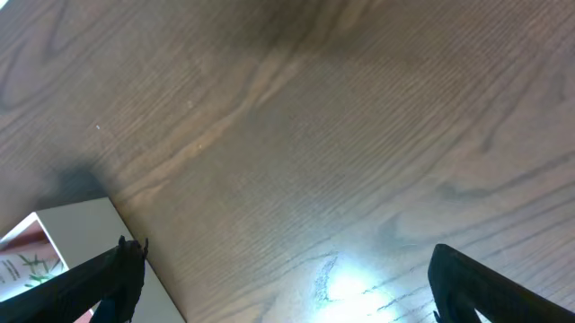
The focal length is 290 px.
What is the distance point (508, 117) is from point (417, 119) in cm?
8.0

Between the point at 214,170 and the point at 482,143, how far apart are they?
27.8 cm

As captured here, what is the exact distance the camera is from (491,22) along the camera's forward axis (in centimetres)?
26.8

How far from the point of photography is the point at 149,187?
35.9cm

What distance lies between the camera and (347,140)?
0.992 ft

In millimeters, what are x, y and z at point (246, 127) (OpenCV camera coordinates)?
(-43, -36, 327)

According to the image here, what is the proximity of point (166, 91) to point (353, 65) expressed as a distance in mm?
218

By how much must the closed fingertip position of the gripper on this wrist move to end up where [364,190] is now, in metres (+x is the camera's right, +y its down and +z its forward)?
(0.082, -0.004, 0.205)

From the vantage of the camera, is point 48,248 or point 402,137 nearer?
point 402,137

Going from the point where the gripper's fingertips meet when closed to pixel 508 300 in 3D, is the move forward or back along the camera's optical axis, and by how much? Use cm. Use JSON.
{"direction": "back", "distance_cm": 3.3}

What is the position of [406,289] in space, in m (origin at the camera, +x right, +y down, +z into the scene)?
(0.124, 0.131, 0.295)

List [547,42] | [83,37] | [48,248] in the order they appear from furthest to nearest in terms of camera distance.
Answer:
[83,37] → [48,248] → [547,42]

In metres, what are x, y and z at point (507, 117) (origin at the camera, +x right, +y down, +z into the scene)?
(0.206, -0.040, 0.268)

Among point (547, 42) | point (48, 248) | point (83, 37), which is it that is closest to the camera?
point (547, 42)

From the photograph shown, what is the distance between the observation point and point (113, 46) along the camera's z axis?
363mm

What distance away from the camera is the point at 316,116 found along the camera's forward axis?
1.012 ft

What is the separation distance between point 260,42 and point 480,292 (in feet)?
1.00

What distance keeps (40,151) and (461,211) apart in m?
0.52

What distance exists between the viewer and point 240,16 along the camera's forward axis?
323mm

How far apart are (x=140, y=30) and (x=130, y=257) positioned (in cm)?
34.9

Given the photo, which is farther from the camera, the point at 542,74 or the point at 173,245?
the point at 173,245

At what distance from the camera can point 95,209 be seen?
34.6cm

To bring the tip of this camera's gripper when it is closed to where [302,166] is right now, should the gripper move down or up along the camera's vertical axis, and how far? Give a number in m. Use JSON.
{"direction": "up", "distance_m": 0.028}

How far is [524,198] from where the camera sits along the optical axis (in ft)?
0.88

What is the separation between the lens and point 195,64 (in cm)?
33.8

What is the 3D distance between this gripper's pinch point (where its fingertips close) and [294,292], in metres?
0.25

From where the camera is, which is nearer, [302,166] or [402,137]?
[402,137]
